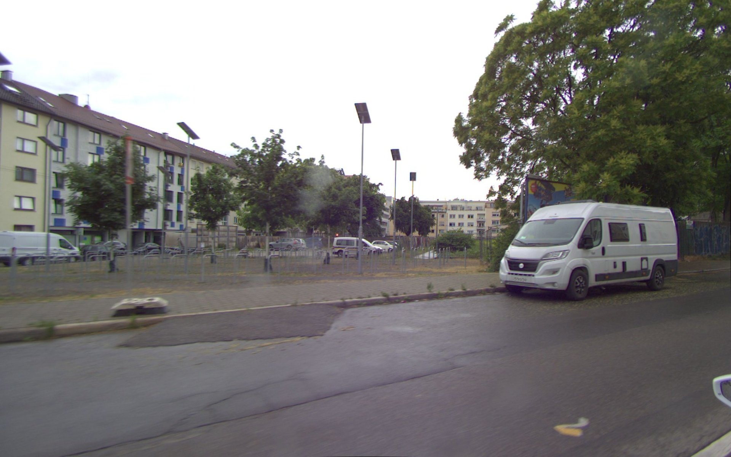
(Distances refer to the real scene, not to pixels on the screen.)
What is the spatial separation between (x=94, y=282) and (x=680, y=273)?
22.0 meters

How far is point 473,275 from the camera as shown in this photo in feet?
41.0

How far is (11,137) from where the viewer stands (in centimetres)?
3636

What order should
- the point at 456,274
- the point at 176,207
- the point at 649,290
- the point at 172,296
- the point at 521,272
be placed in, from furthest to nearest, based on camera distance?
the point at 176,207
the point at 456,274
the point at 649,290
the point at 521,272
the point at 172,296

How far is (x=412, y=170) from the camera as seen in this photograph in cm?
2972

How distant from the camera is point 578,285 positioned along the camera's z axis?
9.37 metres

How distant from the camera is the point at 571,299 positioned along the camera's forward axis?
899 cm

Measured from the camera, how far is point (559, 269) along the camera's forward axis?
904 cm

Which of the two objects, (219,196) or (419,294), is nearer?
(419,294)

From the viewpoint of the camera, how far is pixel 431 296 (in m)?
9.53

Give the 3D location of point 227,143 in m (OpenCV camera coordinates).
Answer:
(-6.35, -3.81, 16.85)

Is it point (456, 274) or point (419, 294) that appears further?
point (456, 274)

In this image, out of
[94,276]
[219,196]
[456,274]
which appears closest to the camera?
[456,274]

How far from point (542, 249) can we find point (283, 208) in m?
11.5

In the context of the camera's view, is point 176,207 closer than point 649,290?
No

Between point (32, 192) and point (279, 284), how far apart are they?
137 ft

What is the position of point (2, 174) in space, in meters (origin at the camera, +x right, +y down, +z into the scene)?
(-34.71, -5.16, 35.52)

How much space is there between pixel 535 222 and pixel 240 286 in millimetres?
9062

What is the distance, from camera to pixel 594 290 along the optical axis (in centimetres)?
1033

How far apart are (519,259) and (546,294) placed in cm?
116

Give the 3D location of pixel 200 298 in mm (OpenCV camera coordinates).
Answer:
(-3771, 1455, 8433)

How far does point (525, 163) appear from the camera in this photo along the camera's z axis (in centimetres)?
2256

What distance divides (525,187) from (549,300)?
7.23m
